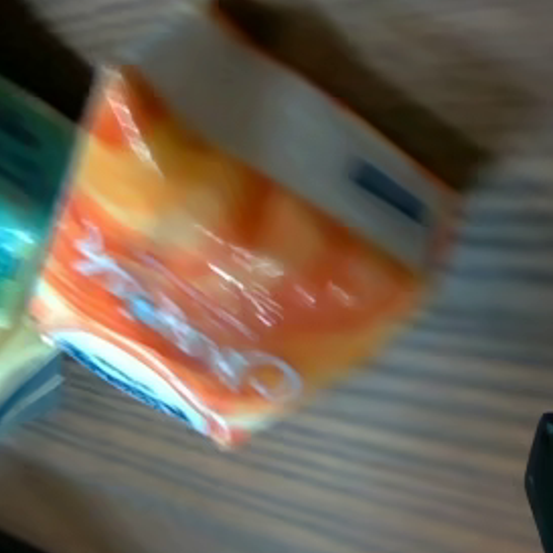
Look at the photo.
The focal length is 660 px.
will need to grip the packet at column 248, row 250, how wide is it
[1] 7 millimetres
[2] 14 millimetres
[3] 51 millimetres
[4] 26 millimetres
Answer:
3
